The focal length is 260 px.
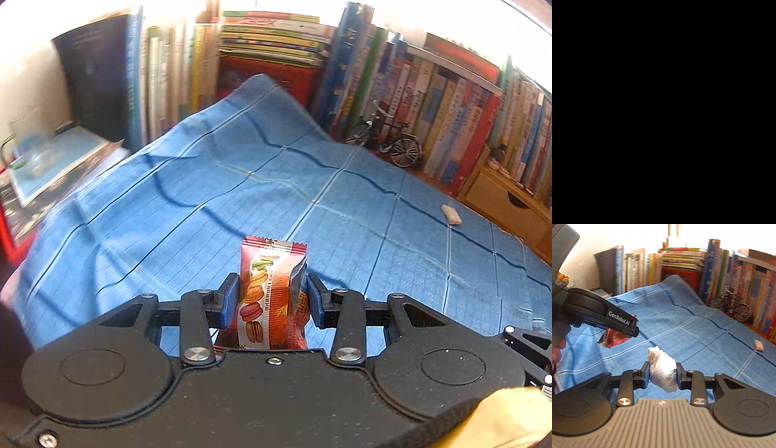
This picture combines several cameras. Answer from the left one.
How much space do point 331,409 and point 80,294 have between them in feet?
0.89

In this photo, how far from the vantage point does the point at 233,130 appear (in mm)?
407

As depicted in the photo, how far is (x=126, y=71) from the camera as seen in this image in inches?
10.99

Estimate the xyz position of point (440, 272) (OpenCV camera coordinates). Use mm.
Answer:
(226, 74, 293)

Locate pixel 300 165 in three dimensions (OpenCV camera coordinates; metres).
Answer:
(0.042, -0.086, 0.419)

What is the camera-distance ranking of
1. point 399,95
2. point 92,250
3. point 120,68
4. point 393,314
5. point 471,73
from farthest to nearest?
point 399,95
point 471,73
point 120,68
point 92,250
point 393,314

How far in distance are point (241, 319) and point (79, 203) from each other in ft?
0.73

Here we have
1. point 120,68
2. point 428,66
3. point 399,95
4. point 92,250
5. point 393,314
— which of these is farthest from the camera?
point 399,95

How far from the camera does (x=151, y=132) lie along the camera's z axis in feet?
1.33

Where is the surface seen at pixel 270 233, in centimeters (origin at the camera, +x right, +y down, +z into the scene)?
(-0.5, 1.9, 30.8)

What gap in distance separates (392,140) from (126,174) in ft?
1.56

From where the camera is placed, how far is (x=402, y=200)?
1.285 ft

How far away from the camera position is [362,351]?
59mm

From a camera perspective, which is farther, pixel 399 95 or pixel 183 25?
pixel 399 95

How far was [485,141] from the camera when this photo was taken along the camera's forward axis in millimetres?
368

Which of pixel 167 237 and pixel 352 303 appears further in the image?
pixel 167 237

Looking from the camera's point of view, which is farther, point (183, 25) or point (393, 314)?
point (183, 25)

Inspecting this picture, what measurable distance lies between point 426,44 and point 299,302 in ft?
1.69

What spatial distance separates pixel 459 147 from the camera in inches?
16.36

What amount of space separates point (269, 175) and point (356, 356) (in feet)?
1.14

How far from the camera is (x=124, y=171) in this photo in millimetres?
261

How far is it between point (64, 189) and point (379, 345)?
41.9 cm

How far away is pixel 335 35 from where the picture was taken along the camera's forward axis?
15.04 inches
